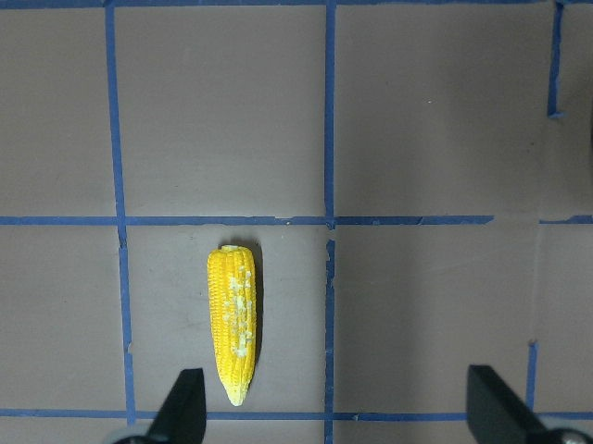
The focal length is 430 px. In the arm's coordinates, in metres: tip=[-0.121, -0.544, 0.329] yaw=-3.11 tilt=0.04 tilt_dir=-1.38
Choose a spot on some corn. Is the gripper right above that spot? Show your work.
Corn: pixel (232, 268)
Spot straight below the gripper: (314, 251)
Offset right in the picture ≈ -0.087 m
Offset up in the picture ≈ -0.010 m
Picture right, in the arm's axes = (cos(yaw), sin(yaw)) = (cos(-3.11), sin(-3.11)) = (-1.000, -0.032)
Picture up, in the arm's axes = (-sin(yaw), cos(yaw)) = (0.032, -1.000)
Move = offset right × picture right + offset up × picture up = -0.087 × (-1.000, -0.032) + (-0.010) × (0.032, -1.000) = (0.087, 0.013) m
New position = tip + move = (-0.121, -0.544) + (0.087, 0.013) = (-0.034, -0.531) m
Distance to move = √(0.087² + 0.013²) = 0.088 m
Lined up (within 0.02 m)? 0.088 ≥ 0.02, so no
